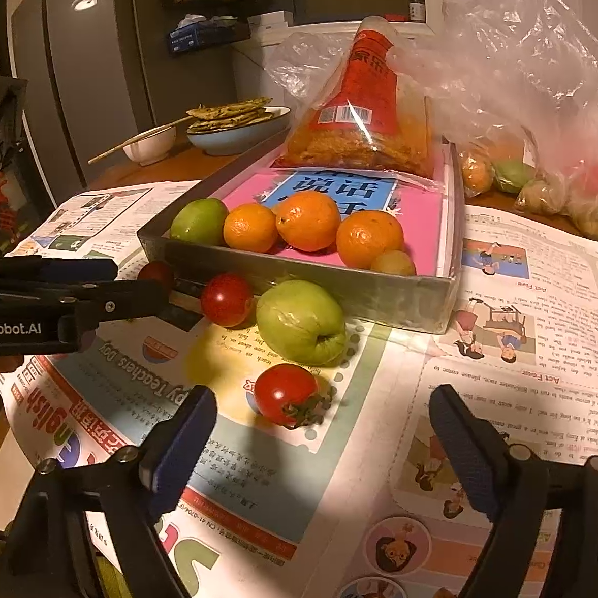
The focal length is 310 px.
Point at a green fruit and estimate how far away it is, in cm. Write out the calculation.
Position in the image: (301, 322)
Opposite edges: (256, 323), (345, 323)
Span in the image = 345 - 256 = 89 px
True span ~ 4.3 cm
Distance = focal length * true span / span in the image = 310 * 4.3 / 89 = 15.0 cm
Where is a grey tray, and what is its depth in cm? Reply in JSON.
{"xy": [379, 294], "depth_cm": 15.9}
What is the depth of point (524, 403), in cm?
13.2
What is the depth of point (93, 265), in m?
0.172
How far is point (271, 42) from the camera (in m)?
0.999
